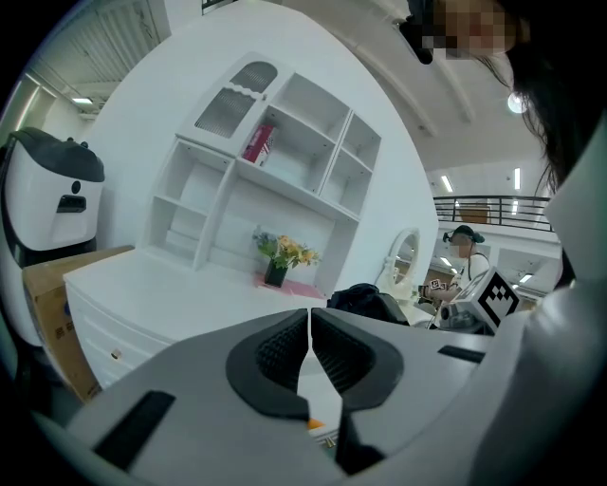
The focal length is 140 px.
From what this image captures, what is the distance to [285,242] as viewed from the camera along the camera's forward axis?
611 millimetres

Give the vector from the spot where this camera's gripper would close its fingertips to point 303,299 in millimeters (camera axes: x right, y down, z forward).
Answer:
(-17, 256, 600)

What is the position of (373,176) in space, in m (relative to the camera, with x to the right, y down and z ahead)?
(0.424, -0.398, 0.795)

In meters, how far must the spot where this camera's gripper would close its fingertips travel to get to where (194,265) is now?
0.61

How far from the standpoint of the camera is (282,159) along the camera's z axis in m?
0.82

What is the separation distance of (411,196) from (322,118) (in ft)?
4.23

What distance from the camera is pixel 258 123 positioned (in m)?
0.55

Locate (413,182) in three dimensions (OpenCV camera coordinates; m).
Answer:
(1.284, -0.682, 1.393)

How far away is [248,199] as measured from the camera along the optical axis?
2.547 feet

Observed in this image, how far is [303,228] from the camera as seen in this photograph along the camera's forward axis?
92.3 cm

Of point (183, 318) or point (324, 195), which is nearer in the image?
point (183, 318)

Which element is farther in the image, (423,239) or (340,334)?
(423,239)

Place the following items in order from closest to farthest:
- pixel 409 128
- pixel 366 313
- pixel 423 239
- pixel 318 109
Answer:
pixel 366 313 → pixel 318 109 → pixel 423 239 → pixel 409 128

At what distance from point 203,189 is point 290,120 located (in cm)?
59.5

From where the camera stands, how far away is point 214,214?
22.21 inches

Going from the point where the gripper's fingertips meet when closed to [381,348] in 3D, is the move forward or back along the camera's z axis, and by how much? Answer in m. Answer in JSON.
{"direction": "back", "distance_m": 0.059}

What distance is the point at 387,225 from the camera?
126.2cm

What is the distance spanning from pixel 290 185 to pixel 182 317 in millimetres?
631

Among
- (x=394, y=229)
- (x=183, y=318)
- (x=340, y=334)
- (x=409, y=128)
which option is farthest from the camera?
(x=409, y=128)

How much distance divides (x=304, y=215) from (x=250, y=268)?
47.0cm

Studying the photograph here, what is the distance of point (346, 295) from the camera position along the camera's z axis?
0.16m

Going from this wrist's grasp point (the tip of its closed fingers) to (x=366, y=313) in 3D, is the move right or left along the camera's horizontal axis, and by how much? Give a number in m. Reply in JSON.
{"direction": "right", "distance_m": 0.063}

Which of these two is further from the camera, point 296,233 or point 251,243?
point 296,233

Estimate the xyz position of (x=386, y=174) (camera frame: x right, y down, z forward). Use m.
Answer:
(0.779, -0.630, 1.186)

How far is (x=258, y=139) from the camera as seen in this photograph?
23.52 inches

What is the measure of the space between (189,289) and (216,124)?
0.67 m

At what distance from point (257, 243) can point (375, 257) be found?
104.0 centimetres
